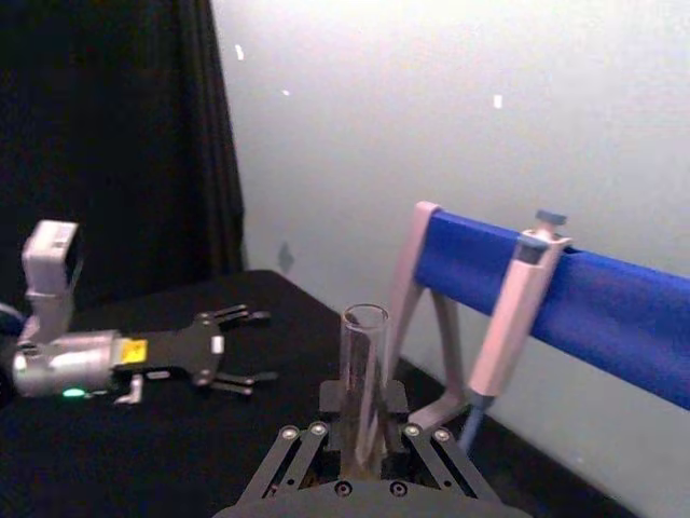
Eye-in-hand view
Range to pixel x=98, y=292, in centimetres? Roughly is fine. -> 90
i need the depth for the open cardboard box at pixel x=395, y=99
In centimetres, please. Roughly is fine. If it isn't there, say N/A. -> N/A
